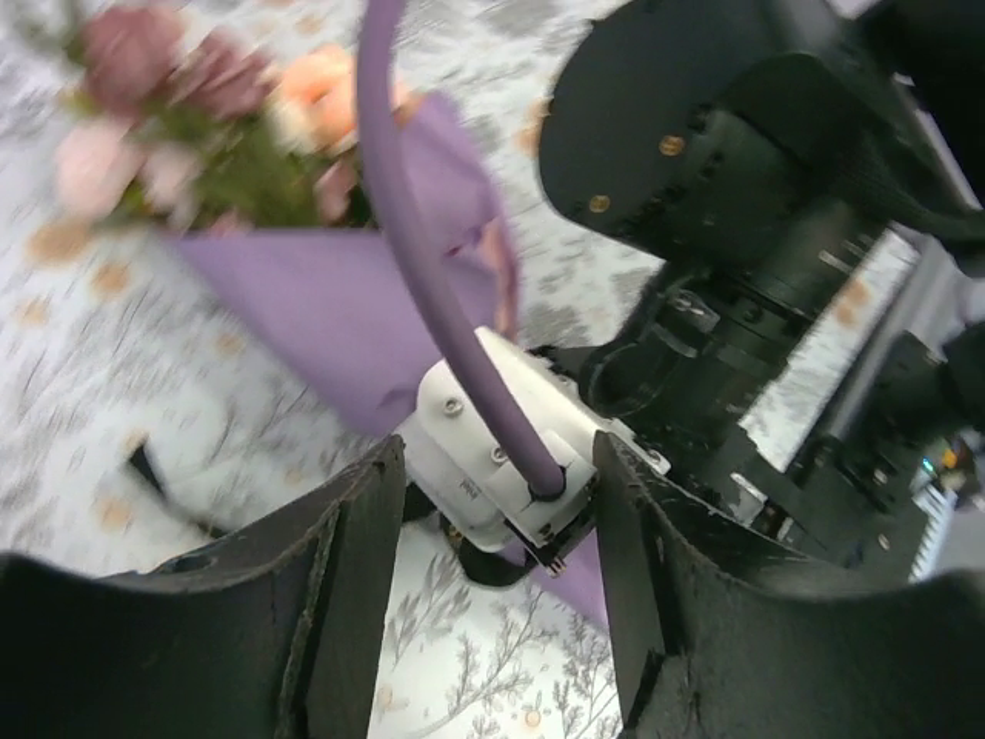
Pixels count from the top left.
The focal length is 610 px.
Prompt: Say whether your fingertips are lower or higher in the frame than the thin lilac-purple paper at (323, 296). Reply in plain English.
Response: The fingertips are lower in the frame.

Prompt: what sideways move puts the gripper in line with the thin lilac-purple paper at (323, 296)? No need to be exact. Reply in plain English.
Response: Looks like 0.09 m to the left.

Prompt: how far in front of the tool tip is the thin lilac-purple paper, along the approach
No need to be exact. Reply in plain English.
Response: 0.15 m ahead.

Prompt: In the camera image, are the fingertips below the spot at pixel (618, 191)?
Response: Yes.

